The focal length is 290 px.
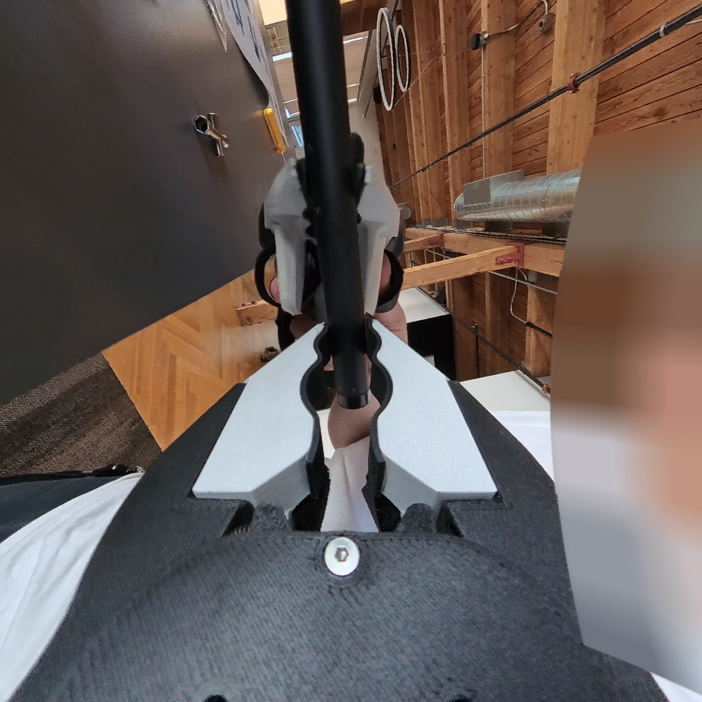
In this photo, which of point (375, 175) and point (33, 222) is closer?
point (33, 222)

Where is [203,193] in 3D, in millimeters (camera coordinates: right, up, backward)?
(-96, 102, -191)

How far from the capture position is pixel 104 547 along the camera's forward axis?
0.181 ft

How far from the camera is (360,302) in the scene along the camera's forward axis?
127 mm

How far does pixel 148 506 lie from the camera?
0.201 feet

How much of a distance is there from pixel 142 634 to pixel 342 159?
0.408 feet

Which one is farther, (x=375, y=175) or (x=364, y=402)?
(x=364, y=402)

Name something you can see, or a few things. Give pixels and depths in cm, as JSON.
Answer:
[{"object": "white sleeve", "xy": [347, 490], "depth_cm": 27.0}, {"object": "long black rod", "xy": [327, 190], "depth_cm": 10.4}, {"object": "shiny silver pipe", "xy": [524, 201], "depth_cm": 249.6}]

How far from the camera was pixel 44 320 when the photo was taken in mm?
79

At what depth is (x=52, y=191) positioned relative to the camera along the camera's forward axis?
0.09m

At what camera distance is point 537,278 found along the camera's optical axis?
2.90 meters

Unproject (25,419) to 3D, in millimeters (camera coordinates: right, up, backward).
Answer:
(-1030, -218, -933)

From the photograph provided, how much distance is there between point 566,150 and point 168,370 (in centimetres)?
352.7

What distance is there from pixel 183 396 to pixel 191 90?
6.293ft

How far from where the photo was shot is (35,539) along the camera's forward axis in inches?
8.66

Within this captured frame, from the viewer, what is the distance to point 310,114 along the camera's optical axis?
9.4 centimetres

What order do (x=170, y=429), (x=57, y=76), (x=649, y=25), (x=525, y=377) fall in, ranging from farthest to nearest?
(x=525, y=377), (x=649, y=25), (x=170, y=429), (x=57, y=76)

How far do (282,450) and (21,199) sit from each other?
9.7 cm
